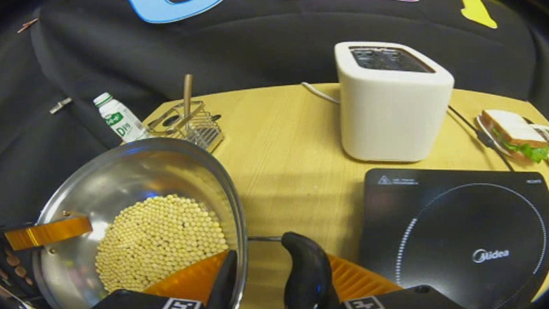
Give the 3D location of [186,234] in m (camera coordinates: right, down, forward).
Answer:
(-0.086, 0.086, 0.182)

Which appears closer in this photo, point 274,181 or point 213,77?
point 274,181

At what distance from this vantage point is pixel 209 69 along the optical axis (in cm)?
64.9

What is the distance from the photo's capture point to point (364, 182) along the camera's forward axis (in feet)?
0.671

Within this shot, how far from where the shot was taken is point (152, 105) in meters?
0.820

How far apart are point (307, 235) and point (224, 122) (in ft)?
1.142

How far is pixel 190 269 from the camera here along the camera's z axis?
3.91 inches

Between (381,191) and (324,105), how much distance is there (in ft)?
0.970

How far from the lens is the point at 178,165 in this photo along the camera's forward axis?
19.9cm

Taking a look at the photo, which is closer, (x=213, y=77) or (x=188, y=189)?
(x=188, y=189)

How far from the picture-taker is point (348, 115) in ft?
0.784

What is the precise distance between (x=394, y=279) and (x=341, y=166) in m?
0.198

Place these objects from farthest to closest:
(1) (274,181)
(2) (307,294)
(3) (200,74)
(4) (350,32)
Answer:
(3) (200,74), (4) (350,32), (1) (274,181), (2) (307,294)

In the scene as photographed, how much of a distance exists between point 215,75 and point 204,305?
2.422 feet

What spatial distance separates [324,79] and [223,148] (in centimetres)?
40.6

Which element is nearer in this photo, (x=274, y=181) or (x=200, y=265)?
(x=200, y=265)

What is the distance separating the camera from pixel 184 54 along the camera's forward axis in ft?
2.010

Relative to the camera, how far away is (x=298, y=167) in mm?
315

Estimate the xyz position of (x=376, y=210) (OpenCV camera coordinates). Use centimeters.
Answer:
(9.7, 5.6, 17.6)

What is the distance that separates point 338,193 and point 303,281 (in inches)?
7.39

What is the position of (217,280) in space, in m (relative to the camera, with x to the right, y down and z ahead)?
(-0.029, 0.071, 0.087)

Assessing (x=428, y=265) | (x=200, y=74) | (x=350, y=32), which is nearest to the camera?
(x=428, y=265)

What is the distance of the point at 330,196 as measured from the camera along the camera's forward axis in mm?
264
